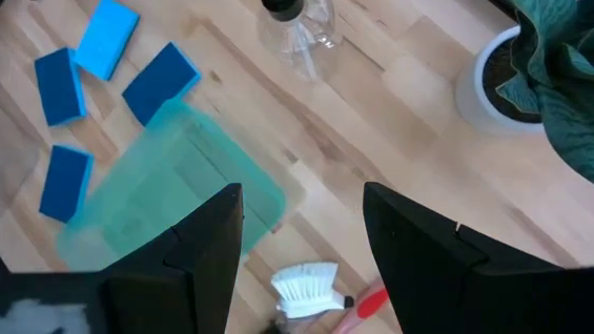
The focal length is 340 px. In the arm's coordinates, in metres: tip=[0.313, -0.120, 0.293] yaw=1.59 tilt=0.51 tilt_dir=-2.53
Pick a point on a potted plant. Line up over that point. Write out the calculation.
Potted plant: at (537, 82)
Going straight down, the gripper lands at: (365, 174)
Gap right in the image ≈ 0.118 m
Gap up in the image ≈ 0.064 m
Image right, in the arm's axes = (cos(yaw), sin(yaw)) = (cos(1.59), sin(1.59)) = (-0.019, 1.000)
Image up, in the arm's axes = (-sin(yaw), cos(yaw)) = (-1.000, -0.019)
Move = gap right × image right + gap up × image up = 0.118 × (-0.019, 1.000) + 0.064 × (-1.000, -0.019) = (-0.066, 0.117) m
New position = tip + move = (0.313, -0.120) + (-0.066, 0.117) = (0.247, -0.003) m
Distance to move = √((-0.066)² + 0.117²) = 0.134 m
Lined up to begin with (within 0.02 m)? 0.134 ≥ 0.02, so no
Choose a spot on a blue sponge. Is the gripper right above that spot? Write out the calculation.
Blue sponge: at (168, 77)
Going straight down, the gripper lands at: (365, 174)
Gap right in the image ≈ -0.250 m
Gap up in the image ≈ 0.127 m
Image right, in the arm's axes = (cos(yaw), sin(yaw)) = (cos(1.59), sin(1.59)) = (-0.019, 1.000)
Image up, in the arm's axes = (-sin(yaw), cos(yaw)) = (-1.000, -0.019)
Move = gap right × image right + gap up × image up = -0.250 × (-0.019, 1.000) + 0.127 × (-1.000, -0.019) = (-0.122, -0.252) m
New position = tip + move = (0.313, -0.120) + (-0.122, -0.252) = (0.191, -0.372) m
Distance to move = √((-0.122)² + (-0.252)²) = 0.280 m
Lined up (within 0.02 m)? 0.280 ≥ 0.02, so no
